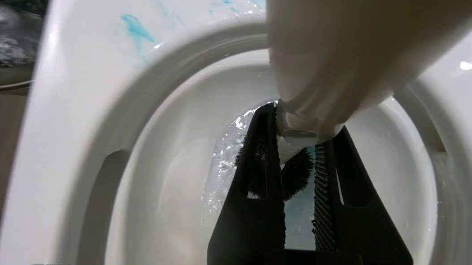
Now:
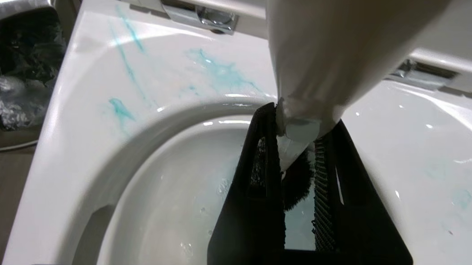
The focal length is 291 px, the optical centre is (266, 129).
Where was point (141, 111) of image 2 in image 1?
[162, 31]
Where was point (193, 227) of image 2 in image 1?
[215, 179]
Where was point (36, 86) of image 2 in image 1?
[33, 18]
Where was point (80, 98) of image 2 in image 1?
[85, 14]
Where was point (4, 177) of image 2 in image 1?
[8, 123]
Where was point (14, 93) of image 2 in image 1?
[8, 25]
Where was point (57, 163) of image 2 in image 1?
[61, 94]
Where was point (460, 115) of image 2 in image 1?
out of view
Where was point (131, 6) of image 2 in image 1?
out of view
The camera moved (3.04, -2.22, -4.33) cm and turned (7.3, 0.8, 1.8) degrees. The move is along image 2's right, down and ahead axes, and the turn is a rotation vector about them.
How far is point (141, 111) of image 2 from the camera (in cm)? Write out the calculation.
Match in image 1: (162, 31)
Lens distortion: small
Corrected for the turn = (162, 31) rotated by (-7.3, -0.8, -1.8) degrees = (159, 74)
Parallax in y = 74 − 111 = -37 px
Pixels from centre = 74 − 129 = -55 px
Depth = (focal length × move down − pixels from centre × move ahead) / parallax = (291 × (-2.22) − (-55) × (-4.33)) / (-37) = (-646.02 − 238.15) / (-37) = -884.17 / (-37) = 23.9 cm
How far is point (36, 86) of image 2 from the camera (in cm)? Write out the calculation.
Match in image 1: (33, 18)
Lens distortion: small
Corrected for the turn = (33, 18) rotated by (-7.3, -0.8, -1.8) degrees = (32, 65)
Parallax in y = 65 − 86 = -21 px
Pixels from centre = 65 − 129 = -64 px
Depth = (focal length × move down − pixels from centre × move ahead) / parallax = (291 × (-2.22) − (-64) × (-4.33)) / (-21) = (-646.02 − 277.12) / (-21) = -923.14 / (-21) = 44.0 cm
